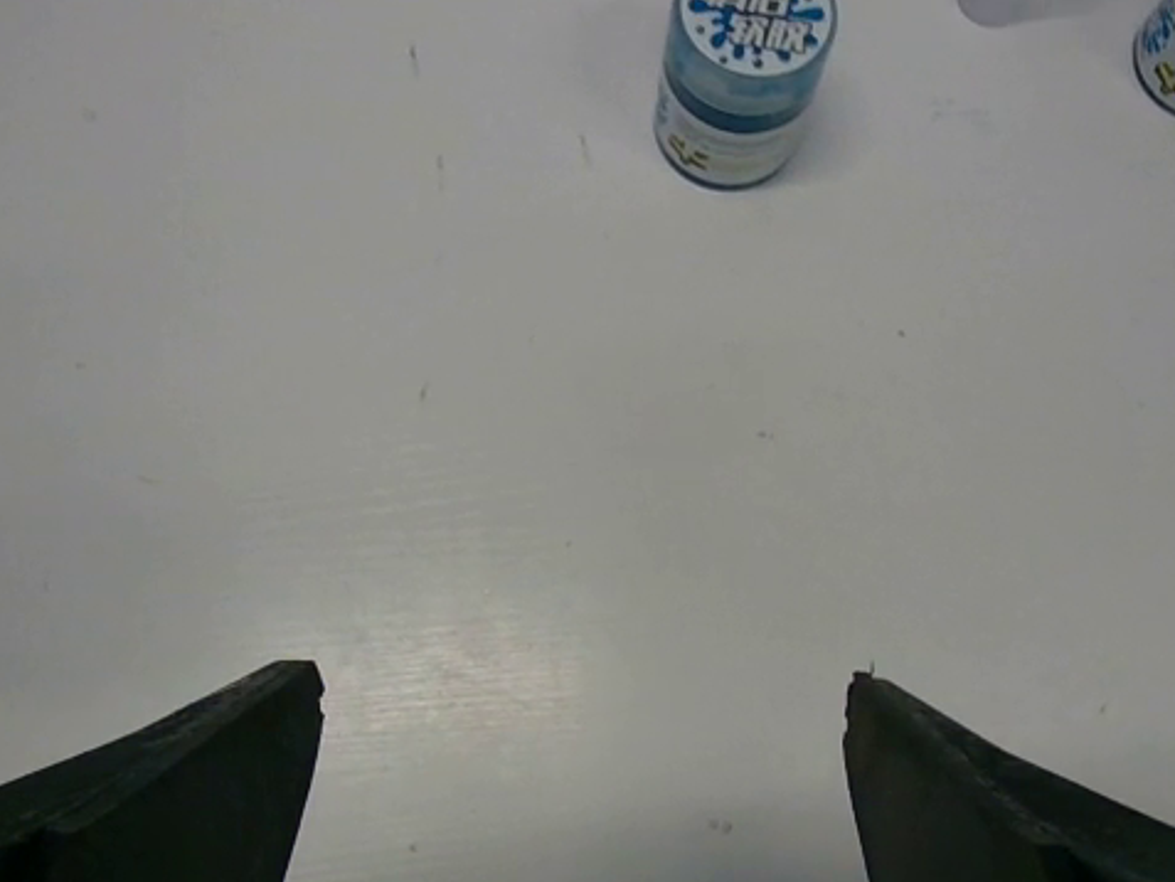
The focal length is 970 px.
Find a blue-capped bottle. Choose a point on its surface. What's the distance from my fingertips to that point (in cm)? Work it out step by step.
Where the fingertips would meet: pixel (576, 691), depth ≈ 14.9 cm
Blue-capped bottle: pixel (750, 43), depth ≈ 36.1 cm
Forward = object depth − fingertip depth = 36.1 − 14.9 = 21.2 cm
Right of the fingertips ≈ 5.6 cm
Down from the fingertips ≈ -21.9 cm
Straight-line distance = √(forward² + right² + down²) = √(21.2² + 5.6² + (-21.9)²) = 31.0 cm
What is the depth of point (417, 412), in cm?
39.8
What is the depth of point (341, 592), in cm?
38.3
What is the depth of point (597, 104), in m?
0.429
